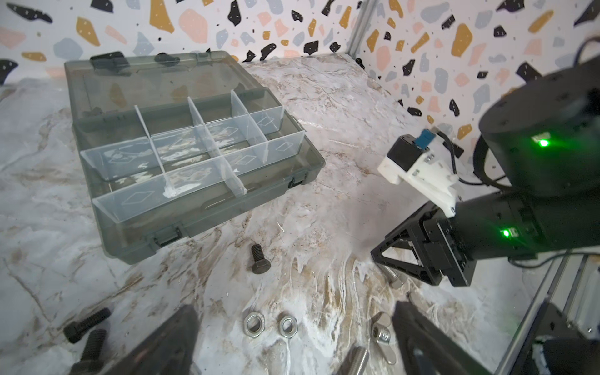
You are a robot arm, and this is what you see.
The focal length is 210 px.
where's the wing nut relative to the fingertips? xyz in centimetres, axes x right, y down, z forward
[10.7, 11.0, 16.9]
